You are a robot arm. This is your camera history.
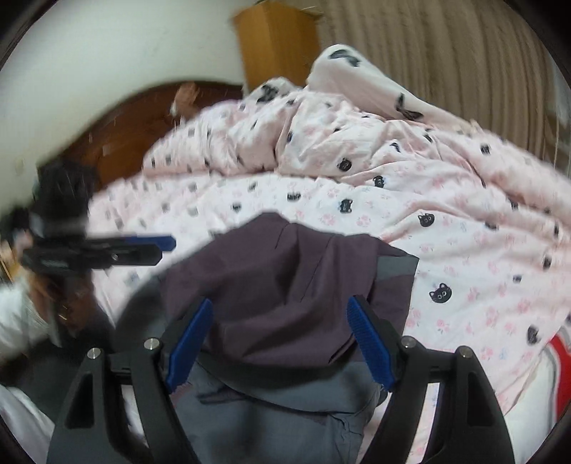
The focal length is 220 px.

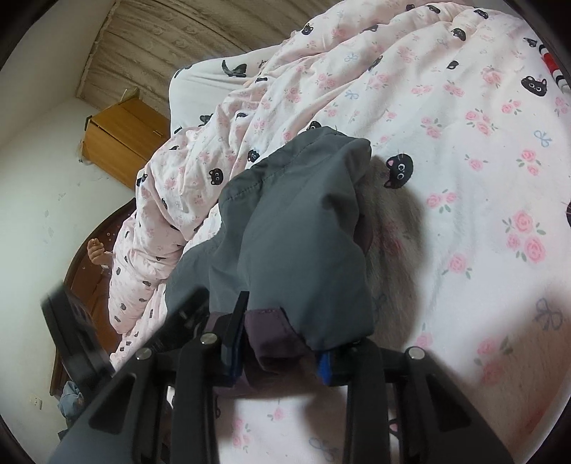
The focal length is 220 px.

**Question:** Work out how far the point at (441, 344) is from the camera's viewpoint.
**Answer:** 2.8 inches, roughly.

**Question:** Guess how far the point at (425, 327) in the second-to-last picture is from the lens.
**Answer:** Maybe 7.8 inches.

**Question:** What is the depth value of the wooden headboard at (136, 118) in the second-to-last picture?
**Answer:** I'd say 43.0 inches.

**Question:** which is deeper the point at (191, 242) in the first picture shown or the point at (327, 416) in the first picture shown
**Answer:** That's the point at (191, 242) in the first picture shown.

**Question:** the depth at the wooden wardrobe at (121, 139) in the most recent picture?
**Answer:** Around 51.5 inches.

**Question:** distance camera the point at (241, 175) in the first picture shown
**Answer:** The camera is 26.5 inches from the point at (241, 175) in the first picture shown.

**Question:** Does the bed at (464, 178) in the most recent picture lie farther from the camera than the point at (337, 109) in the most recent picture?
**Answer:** no

